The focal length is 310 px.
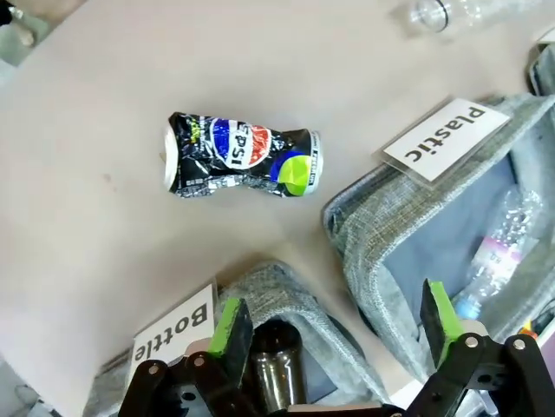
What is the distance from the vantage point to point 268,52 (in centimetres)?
26.1

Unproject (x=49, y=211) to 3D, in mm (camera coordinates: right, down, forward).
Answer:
(-230, -2, 260)

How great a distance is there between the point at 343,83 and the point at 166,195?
19.5cm

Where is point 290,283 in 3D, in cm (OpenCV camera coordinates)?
(1.1, 6.1, 26.9)

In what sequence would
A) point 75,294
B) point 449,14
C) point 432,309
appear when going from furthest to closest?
point 75,294 → point 449,14 → point 432,309

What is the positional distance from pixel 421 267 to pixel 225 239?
21.4 centimetres

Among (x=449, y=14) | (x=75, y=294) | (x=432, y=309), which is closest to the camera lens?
(x=432, y=309)

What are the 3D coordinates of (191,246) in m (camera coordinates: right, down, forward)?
(-0.082, 0.031, 0.289)

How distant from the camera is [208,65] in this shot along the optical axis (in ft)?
0.841

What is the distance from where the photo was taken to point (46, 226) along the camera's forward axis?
10.32 inches

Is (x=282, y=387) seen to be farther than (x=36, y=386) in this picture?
No

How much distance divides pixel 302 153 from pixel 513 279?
334mm

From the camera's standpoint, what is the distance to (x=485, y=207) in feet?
1.060

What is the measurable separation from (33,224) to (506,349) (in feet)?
1.244

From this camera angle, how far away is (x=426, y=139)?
0.268 metres

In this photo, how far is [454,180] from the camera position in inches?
8.36

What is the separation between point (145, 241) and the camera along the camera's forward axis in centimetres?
28.2

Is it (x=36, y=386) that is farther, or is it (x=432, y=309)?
(x=36, y=386)

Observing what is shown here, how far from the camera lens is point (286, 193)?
0.848 feet

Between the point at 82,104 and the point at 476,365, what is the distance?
1.091ft

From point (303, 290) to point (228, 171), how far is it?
0.129 metres

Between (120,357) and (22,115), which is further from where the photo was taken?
(120,357)

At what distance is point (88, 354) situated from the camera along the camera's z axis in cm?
29.8
